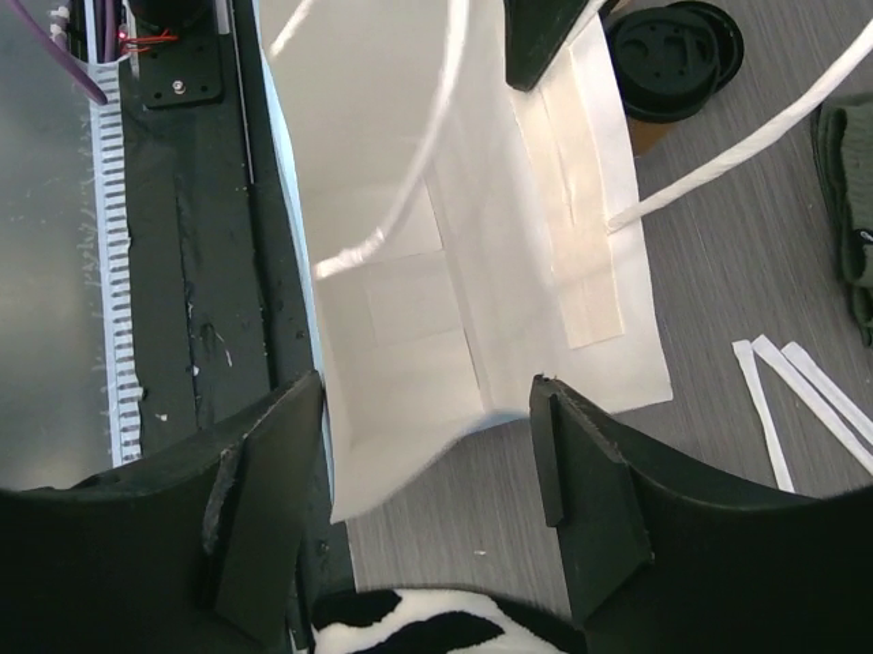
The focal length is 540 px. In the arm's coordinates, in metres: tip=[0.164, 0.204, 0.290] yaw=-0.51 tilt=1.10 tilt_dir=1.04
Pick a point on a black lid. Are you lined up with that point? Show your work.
Black lid: pixel (664, 53)
Spot straight below the gripper: (421, 428)
Gap right in the image ≈ 0.167 m
Gap up in the image ≈ 0.256 m
Image right, in the arm's axes = (cos(yaw), sin(yaw)) = (cos(-0.51), sin(-0.51)) = (0.873, -0.488)
Image up, in the arm's axes = (-sin(yaw), cos(yaw)) = (0.488, 0.873)
Move = gap right × image right + gap up × image up = 0.167 × (0.873, -0.488) + 0.256 × (0.488, 0.873) = (0.271, 0.142) m
Target = tip + move = (0.164, 0.204) + (0.271, 0.142) = (0.435, 0.346) m
Distance to move = √(0.271² + 0.142²) = 0.306 m
Lined up (within 0.02 m)? 0.306 ≥ 0.02, so no
